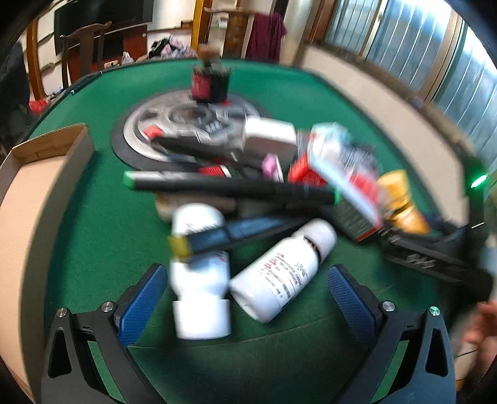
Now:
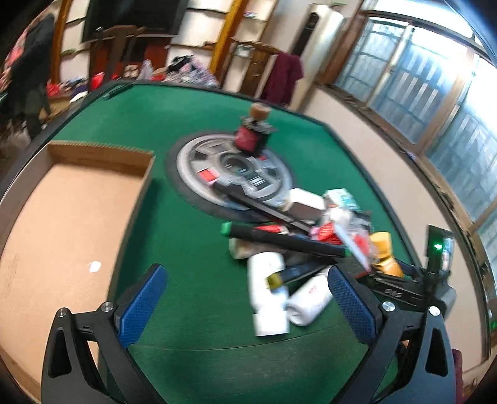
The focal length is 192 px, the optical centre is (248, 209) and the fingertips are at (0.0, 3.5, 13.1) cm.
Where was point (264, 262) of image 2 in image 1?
[185, 220]
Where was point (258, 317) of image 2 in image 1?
[179, 307]
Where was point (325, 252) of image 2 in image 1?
[297, 197]
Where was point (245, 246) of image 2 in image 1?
[165, 202]
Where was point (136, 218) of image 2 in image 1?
[72, 193]
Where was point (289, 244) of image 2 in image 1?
[229, 188]
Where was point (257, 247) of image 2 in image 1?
[179, 199]
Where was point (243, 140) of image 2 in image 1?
[195, 87]
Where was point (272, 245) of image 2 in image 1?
[203, 194]
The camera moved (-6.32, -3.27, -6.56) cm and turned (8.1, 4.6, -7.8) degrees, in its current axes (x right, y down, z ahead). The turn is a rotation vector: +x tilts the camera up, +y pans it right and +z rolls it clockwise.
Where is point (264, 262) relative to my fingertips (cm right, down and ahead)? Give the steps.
Match in image 1: (185, 220)
Lens distortion: small
Without the rotation = (185, 220) rotated by (-8.1, -4.6, 7.8) degrees = (163, 238)
Disparity in x = 163 − 264 = -101 px
Pixels from centre = 163 − 248 = -85 px
Depth = (focal length × move right − pixels from centre × move ahead) / disparity = (192 × (-6.32) − (-85) × (-6.56)) / (-101) = (-1213.44 − 557.6) / (-101) = -1771.04 / (-101) = 17.5 cm
Right of the camera ≈ 1.6 cm
Down from the camera ≈ 5.0 cm
From the fingertips = (right, down, depth) − fingertips = (1.6, 5.0, 17.5) − (0.0, 3.5, 13.1) = (1.6, 1.5, 4.4) cm
Between the fingers? no
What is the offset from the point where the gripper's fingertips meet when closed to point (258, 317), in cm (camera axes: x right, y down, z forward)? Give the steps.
Match in image 1: (179, 307)
Lens distortion: too large to triangulate
Depth by eye ≈ 15.1 cm
Right of the camera ≈ 0.9 cm
Down from the camera ≈ 9.6 cm
From the fingertips = (right, down, depth) − fingertips = (0.9, 9.6, 15.1) − (0.0, 3.5, 13.1) = (0.9, 6.1, 2.0) cm
Between the fingers? no
